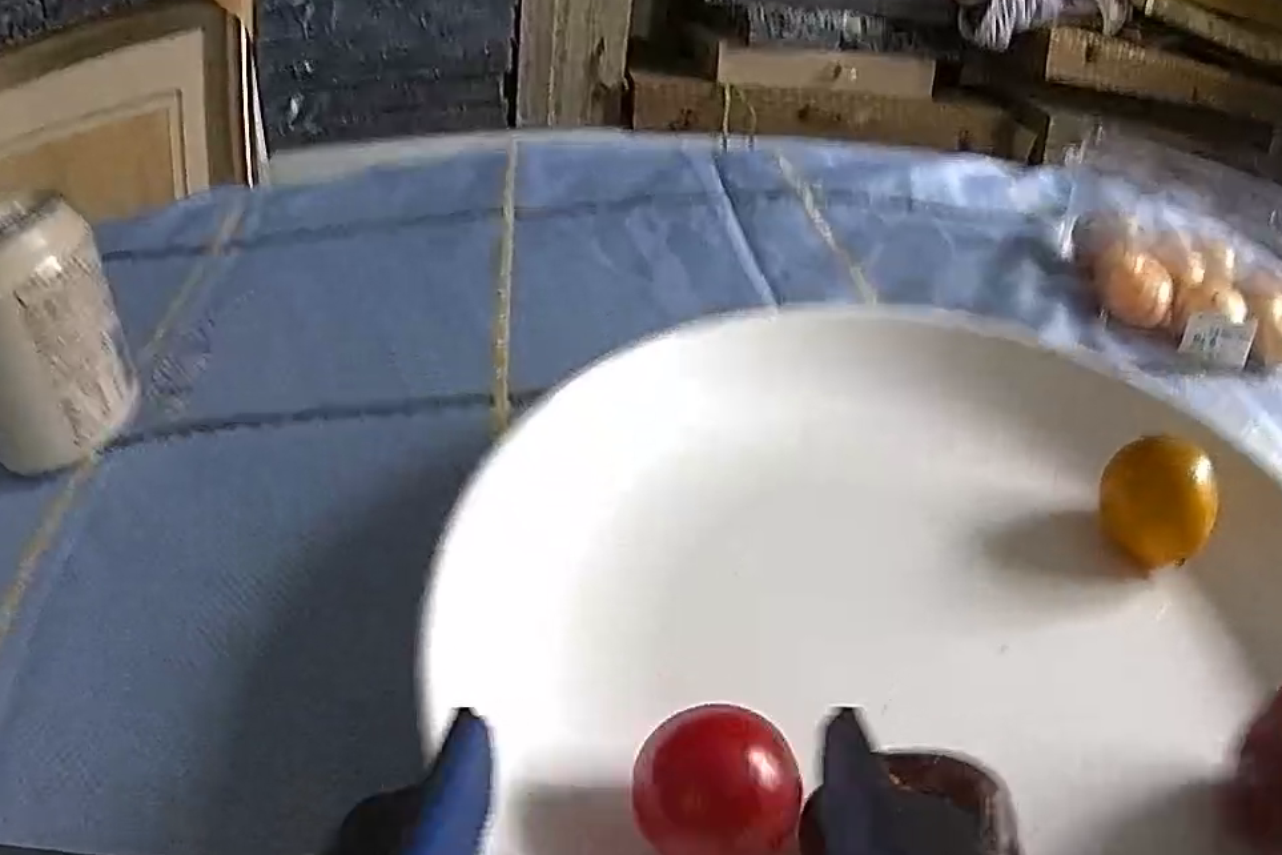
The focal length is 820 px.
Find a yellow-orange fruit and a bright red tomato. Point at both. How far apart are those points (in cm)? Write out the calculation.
Yellow-orange fruit: at (1158, 500), depth: about 20.0 cm
Bright red tomato: at (716, 789), depth: about 12.8 cm
Difference in the image plane: about 14.0 cm
Depth difference = 20.0 - 12.8 = 7.2 cm
Straight-line distance = sqrt(difference in the image plane^2 + depth difference^2) = sqrt(14.0^2 + 7.2^2) = 15.7 cm
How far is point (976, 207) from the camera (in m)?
0.433
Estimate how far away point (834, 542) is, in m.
0.220
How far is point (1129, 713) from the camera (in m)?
0.180
